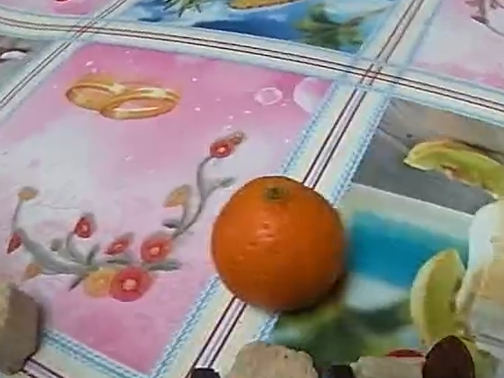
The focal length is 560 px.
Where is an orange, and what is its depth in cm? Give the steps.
Position in the image: (275, 236)
Edge pixels: (218, 215), (340, 276)
Span in the image = √((340 - 218)² + (276 - 215)²) = 136 px
Real span ≈ 3.3 cm
Distance from the camera = focal length · real span / span in the image = 560 · 3.3 / 136 = 13.6 cm
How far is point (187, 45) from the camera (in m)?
0.229
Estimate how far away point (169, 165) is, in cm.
18.4
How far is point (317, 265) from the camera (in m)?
0.131
